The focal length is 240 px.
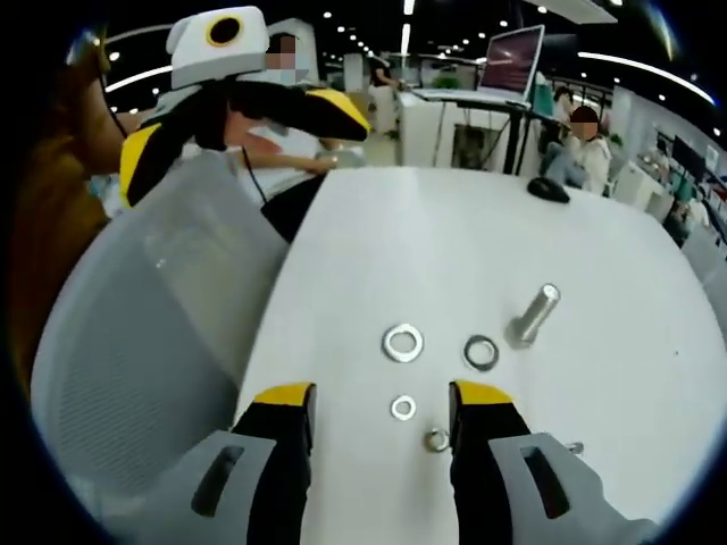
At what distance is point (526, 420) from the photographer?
0.138m

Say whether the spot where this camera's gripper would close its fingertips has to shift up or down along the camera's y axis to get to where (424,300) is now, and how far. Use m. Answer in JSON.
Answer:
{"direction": "up", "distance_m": 0.040}

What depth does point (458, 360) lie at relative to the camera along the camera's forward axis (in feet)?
0.603

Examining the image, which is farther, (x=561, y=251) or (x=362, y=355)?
(x=561, y=251)

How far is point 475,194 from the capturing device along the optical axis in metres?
0.377

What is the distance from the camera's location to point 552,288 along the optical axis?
143mm

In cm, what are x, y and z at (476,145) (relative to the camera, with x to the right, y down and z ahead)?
(95.5, -119.9, 180.4)

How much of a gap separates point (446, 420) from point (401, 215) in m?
0.268

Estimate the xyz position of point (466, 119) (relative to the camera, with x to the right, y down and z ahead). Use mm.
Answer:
(720, -1199, 1438)

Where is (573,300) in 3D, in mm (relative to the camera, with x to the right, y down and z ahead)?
(241, 27, 213)

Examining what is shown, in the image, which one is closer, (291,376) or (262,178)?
(291,376)

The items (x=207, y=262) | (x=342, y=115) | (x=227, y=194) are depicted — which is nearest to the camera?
(x=342, y=115)

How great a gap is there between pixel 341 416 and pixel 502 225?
0.322 metres

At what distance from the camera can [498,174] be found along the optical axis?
1.477 feet

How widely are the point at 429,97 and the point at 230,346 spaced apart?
56.8cm

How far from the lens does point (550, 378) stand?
158 mm

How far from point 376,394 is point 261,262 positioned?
0.693 feet

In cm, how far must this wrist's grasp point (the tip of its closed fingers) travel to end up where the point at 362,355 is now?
6.8

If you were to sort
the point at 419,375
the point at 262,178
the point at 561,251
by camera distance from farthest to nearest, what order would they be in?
the point at 262,178
the point at 561,251
the point at 419,375

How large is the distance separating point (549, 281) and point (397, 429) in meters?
0.241

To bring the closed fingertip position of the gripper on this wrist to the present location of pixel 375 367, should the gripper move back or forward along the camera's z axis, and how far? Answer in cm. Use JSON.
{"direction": "forward", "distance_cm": 6.0}

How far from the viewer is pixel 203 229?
215 mm

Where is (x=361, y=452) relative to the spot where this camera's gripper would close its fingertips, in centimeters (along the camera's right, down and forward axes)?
(-1.1, 6.2, 1.3)

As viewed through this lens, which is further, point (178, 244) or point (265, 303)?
point (265, 303)

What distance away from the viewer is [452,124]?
1480mm

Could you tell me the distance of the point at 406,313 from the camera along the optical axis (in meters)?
0.220

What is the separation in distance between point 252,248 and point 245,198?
0.225 feet
